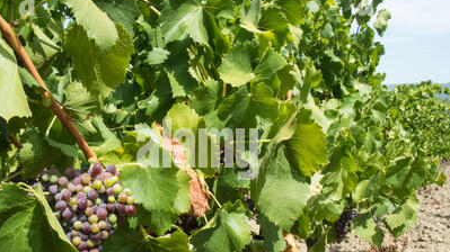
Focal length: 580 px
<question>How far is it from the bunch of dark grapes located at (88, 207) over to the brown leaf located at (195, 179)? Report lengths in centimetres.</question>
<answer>About 19.2 centimetres.</answer>
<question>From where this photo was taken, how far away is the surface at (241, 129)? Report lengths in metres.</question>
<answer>Close to 0.937 metres.</answer>
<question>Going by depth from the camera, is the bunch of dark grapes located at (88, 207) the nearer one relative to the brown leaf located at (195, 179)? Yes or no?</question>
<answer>Yes.</answer>
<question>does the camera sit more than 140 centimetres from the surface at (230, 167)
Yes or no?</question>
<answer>No.</answer>
